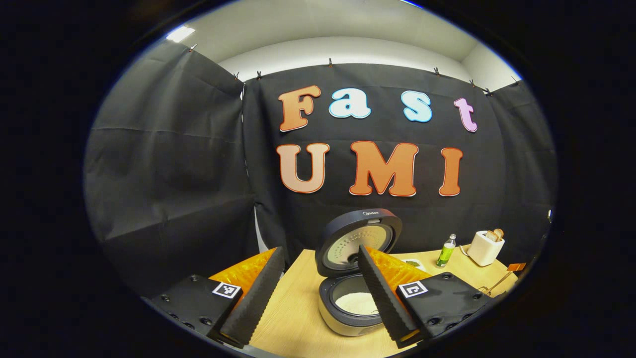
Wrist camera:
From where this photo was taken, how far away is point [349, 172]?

roughly 81.3 centimeters

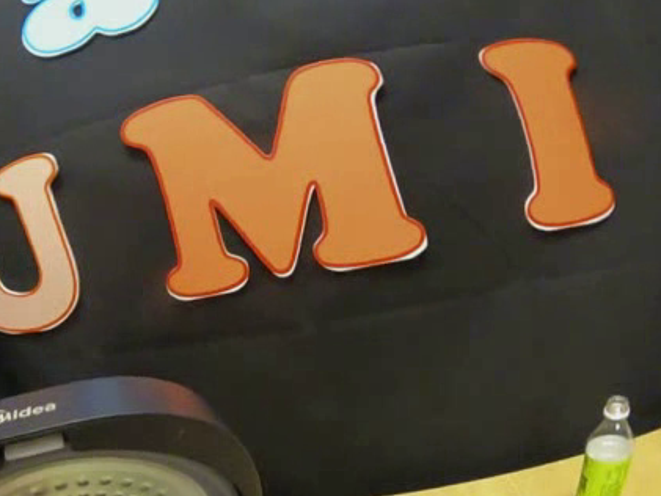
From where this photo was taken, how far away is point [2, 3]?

roughly 62.5 centimeters

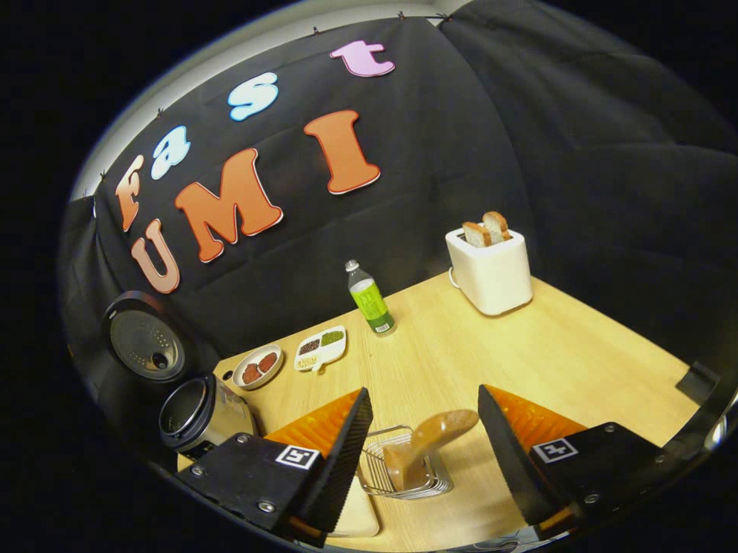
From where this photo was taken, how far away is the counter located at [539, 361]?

roughly 29.0 centimeters

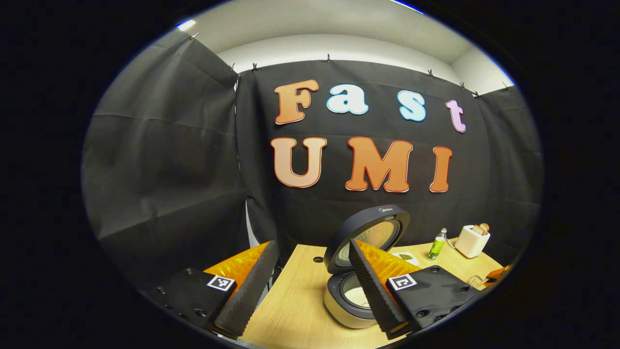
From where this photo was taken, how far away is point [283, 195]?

roughly 92.4 centimeters

